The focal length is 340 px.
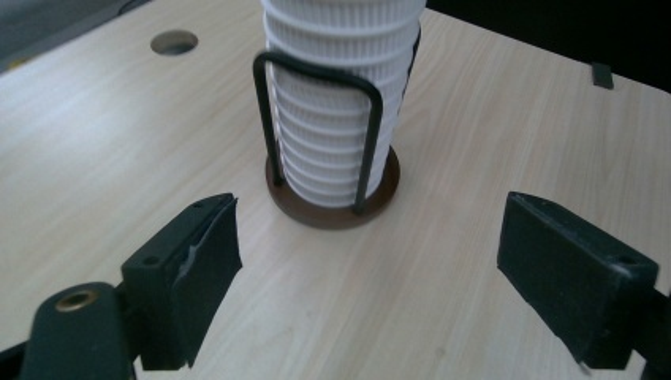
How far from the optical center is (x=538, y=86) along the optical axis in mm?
376

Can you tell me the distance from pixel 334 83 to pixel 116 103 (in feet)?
0.839

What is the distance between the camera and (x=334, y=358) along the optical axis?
0.206 metres

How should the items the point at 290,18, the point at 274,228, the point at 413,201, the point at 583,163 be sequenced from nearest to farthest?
the point at 290,18 → the point at 274,228 → the point at 413,201 → the point at 583,163

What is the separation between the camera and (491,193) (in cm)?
28.6

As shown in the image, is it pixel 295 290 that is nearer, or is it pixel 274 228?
pixel 295 290

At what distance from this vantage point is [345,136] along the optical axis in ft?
0.630

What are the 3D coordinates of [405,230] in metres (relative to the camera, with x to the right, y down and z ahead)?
(0.053, 0.030, 0.260)

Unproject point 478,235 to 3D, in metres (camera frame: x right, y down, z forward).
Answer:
(0.109, 0.034, 0.262)

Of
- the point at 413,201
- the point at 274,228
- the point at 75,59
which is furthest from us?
the point at 75,59

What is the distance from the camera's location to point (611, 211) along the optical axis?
0.936 ft

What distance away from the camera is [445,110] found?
1.122ft

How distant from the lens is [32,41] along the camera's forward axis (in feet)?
4.513

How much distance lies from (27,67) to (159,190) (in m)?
0.213

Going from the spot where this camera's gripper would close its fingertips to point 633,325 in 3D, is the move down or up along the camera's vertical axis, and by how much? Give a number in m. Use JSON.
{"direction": "down", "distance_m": 0.018}

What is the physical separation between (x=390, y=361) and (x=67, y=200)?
0.256m

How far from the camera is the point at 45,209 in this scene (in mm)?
247

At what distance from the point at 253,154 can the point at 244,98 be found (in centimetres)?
7.2

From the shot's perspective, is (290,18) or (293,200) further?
(293,200)

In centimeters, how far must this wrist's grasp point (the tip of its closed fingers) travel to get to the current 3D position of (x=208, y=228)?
5.1

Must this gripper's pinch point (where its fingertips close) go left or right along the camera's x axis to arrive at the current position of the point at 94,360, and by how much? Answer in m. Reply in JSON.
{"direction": "left", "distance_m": 0.043}

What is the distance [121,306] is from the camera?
6.1cm

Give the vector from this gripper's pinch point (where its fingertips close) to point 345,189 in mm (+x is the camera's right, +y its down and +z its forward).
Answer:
(-3, -8, 122)

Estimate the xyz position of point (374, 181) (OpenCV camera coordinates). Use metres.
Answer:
(0.027, -0.007, 0.248)

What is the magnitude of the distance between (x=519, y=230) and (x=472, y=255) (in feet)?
0.572

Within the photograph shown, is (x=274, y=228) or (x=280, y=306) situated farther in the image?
(x=274, y=228)

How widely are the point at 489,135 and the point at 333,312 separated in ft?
0.735
